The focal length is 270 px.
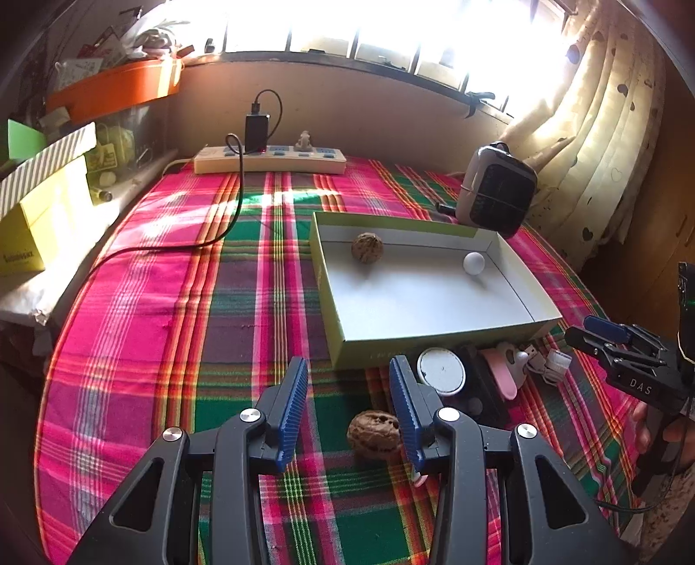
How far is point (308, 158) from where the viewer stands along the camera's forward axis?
38.8 centimetres

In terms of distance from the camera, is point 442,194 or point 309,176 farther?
point 442,194

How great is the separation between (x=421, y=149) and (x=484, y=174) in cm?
30.9

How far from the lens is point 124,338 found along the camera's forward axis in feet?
0.49

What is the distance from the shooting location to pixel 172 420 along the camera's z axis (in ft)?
0.41

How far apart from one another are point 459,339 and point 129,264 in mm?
299

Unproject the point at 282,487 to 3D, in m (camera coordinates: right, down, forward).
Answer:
(-0.035, 0.105, 0.116)

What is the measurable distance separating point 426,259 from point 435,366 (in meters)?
0.16

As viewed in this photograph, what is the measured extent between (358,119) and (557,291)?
51.2 centimetres

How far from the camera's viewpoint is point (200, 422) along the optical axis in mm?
130

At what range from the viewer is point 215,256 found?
226mm

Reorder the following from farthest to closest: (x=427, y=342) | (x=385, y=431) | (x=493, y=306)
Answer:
(x=493, y=306) → (x=427, y=342) → (x=385, y=431)

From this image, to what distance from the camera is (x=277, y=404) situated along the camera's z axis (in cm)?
8.4

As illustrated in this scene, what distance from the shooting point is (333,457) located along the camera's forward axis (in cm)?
13.5

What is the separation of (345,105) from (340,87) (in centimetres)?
4.5

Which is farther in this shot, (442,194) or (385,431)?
(442,194)

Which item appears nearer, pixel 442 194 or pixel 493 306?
pixel 493 306

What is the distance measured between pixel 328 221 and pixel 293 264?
0.179 feet

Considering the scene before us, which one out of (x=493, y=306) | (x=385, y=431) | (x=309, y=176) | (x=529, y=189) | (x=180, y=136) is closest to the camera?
(x=385, y=431)

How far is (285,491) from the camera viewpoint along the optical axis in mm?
115

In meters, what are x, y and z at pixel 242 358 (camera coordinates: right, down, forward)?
(-0.070, 0.042, 0.166)

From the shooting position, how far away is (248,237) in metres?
0.25

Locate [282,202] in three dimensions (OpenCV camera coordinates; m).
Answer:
(-0.083, -0.118, 0.316)
